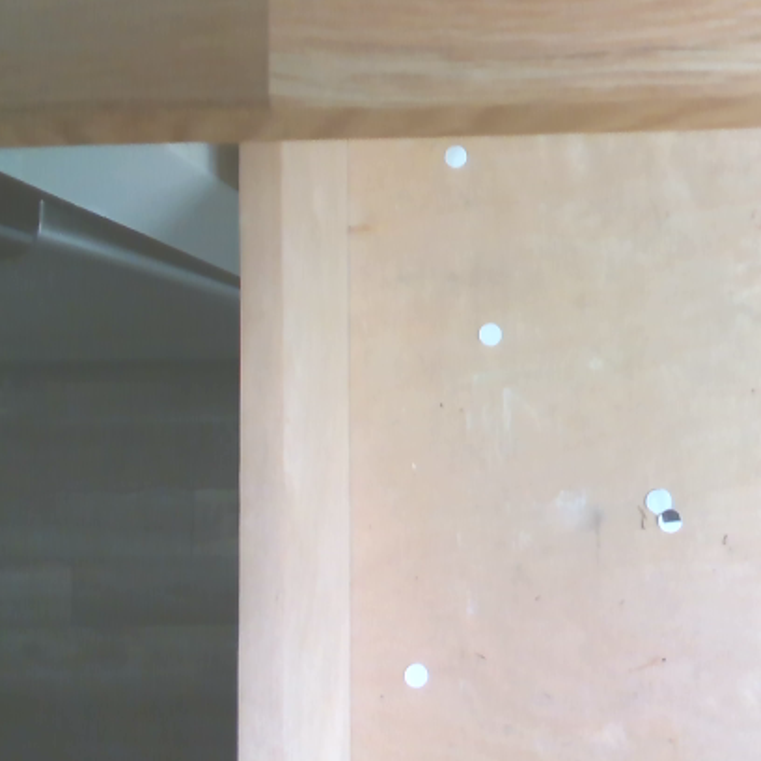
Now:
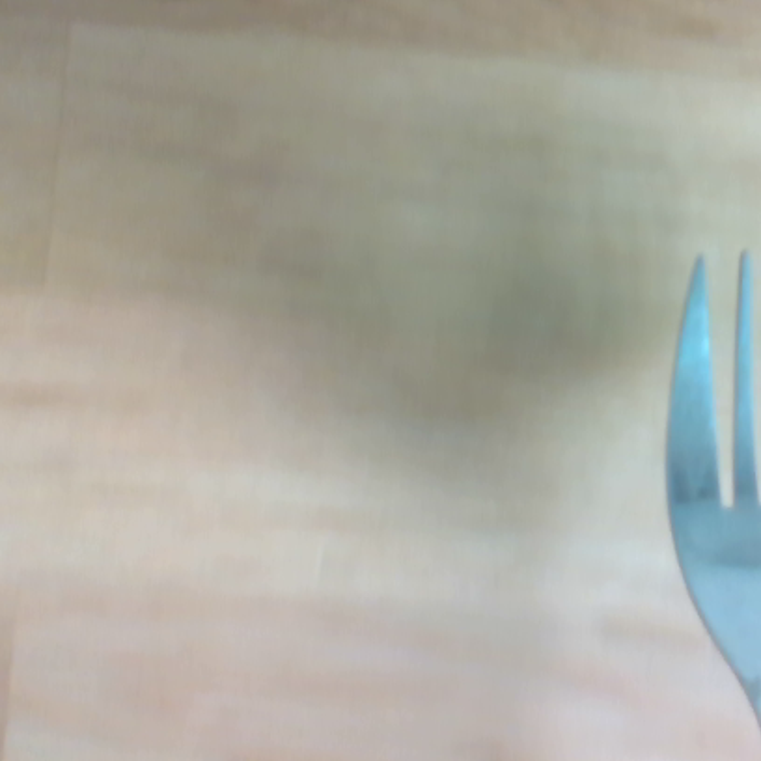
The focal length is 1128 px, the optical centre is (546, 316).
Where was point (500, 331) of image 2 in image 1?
out of view
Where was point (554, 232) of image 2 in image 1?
out of view
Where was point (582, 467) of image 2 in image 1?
out of view
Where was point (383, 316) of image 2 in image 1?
out of view
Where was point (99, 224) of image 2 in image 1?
out of view
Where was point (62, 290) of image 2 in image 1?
out of view
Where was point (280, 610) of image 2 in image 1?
out of view
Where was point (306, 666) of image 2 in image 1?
out of view
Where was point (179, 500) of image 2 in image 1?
out of view
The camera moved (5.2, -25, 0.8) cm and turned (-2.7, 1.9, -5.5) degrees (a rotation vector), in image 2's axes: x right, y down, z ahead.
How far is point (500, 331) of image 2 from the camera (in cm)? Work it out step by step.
Same point in image 1: out of view, so can't triangulate
Estimated depth ≈ 21.2 cm
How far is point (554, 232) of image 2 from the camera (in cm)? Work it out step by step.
Same point in image 1: out of view, so can't triangulate
Estimated depth ≈ 21.1 cm
